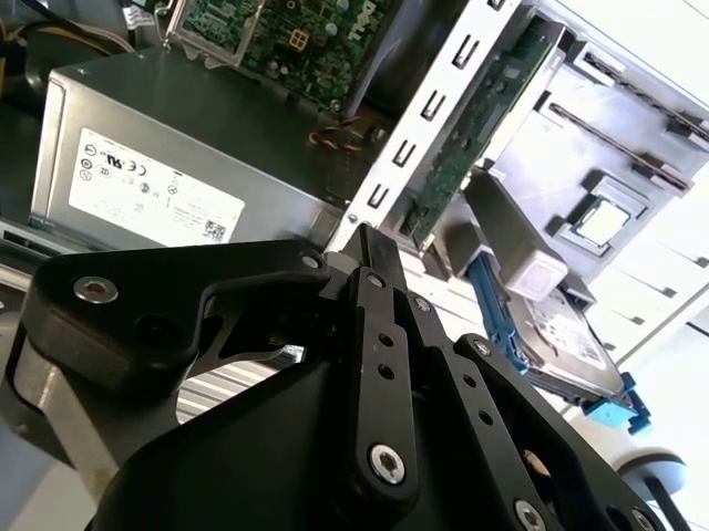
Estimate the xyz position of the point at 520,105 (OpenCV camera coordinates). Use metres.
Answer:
(0.100, -0.096, 0.261)

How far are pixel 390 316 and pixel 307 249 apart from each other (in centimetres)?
2.9

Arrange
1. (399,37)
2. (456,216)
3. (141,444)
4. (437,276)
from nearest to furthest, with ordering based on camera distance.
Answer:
(141,444)
(399,37)
(437,276)
(456,216)

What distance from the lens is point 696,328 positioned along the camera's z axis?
475 millimetres

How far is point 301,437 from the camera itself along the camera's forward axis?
0.226 ft

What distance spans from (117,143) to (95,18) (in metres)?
0.175

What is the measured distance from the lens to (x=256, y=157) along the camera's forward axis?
21.4 cm

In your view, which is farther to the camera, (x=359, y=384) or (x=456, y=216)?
(x=456, y=216)

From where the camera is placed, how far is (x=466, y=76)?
0.548ft

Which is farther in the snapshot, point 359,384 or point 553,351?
point 553,351

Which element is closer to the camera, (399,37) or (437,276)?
(399,37)

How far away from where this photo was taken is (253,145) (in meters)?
0.224

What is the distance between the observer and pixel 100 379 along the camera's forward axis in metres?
0.066

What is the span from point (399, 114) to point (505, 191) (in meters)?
0.171

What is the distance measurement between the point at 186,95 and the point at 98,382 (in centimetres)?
20.5

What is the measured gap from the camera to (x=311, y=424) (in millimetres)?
72

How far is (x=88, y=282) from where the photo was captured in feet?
0.236

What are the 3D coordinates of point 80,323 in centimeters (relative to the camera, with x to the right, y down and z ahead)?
(-4.1, 0.9, 6.4)

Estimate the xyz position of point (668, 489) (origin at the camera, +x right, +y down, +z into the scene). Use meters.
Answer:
(1.423, 1.017, 1.960)

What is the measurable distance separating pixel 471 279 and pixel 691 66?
0.729ft

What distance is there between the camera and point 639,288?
42.3 cm

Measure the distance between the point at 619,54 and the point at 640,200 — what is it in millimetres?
118

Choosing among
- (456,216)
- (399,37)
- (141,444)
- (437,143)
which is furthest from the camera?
(456,216)
